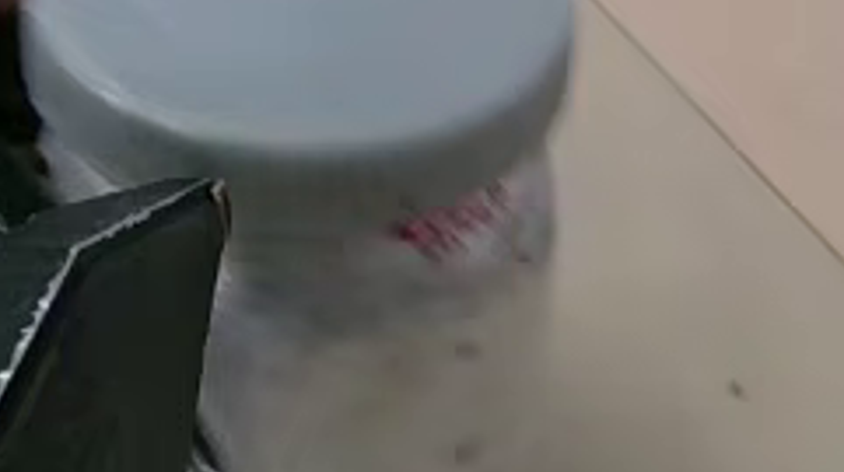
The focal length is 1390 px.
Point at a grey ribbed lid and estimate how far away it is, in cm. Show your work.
Pixel: (323, 33)
Edge pixels: (26, 41), (569, 41)
Size in pixels = 569 − 26 = 543 px
Real size ≈ 4.9 cm
Distance = focal length × real size ÷ size in pixels = 1390 × 4.9 ÷ 543 = 12.5 cm
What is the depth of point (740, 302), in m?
0.357
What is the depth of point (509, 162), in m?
0.123
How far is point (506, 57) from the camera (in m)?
0.124
